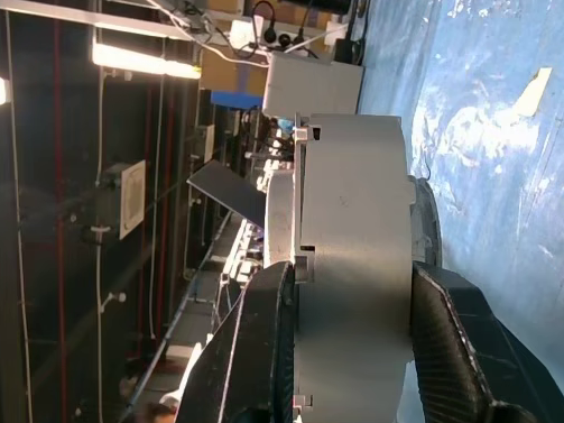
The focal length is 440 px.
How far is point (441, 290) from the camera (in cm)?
7.7
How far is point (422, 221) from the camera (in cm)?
10.0
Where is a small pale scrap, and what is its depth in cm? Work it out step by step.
Position in the image: (529, 92)
Opposite edges: (520, 115), (551, 67)
Size in pixels = sqrt((551 - 520)**2 + (115 - 67)**2) = 57 px
Actual size ~ 2.5 cm
Depth = focal length * actual size / size in pixels = 440 * 2.5 / 57 = 19.3 cm
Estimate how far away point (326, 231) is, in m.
0.092
